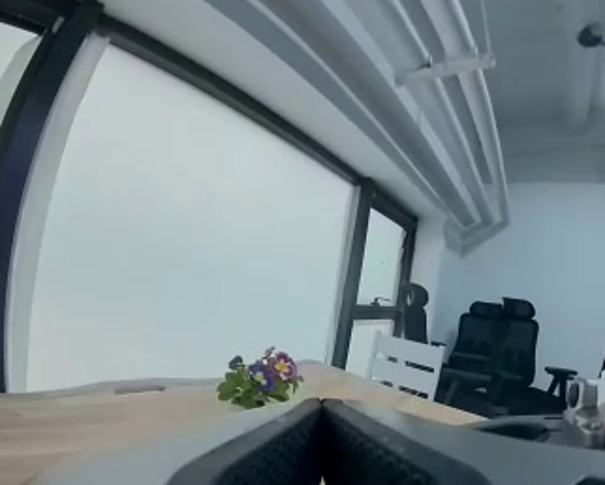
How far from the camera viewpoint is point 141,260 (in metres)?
0.91

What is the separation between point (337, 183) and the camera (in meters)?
1.69

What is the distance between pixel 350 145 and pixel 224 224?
0.76 metres

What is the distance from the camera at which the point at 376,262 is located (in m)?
2.05

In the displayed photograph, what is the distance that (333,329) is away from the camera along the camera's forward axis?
1.68 metres

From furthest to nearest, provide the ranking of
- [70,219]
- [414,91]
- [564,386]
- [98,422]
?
[564,386], [414,91], [70,219], [98,422]

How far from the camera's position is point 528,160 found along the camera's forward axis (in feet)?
8.79

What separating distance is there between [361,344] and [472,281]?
1.70 m

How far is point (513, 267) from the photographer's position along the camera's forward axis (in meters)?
2.55

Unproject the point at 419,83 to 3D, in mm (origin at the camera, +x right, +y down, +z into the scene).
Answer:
(511, -714, 1122)

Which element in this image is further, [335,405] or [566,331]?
[566,331]

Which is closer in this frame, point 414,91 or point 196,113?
point 196,113

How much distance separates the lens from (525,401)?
5.040 ft

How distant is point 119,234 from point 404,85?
4.148 feet

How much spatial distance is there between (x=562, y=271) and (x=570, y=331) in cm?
61.0

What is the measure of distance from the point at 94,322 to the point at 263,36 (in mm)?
1077

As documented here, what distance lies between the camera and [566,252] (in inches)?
87.88

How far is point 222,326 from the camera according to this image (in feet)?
3.75

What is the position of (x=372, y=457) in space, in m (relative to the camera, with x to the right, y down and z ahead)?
(0.021, 0.065, 0.070)

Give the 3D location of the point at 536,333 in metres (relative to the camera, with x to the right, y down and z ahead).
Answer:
(1.890, 0.711, 1.803)

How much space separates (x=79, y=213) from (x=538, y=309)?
3.50 meters

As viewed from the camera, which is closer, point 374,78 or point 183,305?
point 183,305

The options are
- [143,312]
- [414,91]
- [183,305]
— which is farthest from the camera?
[414,91]
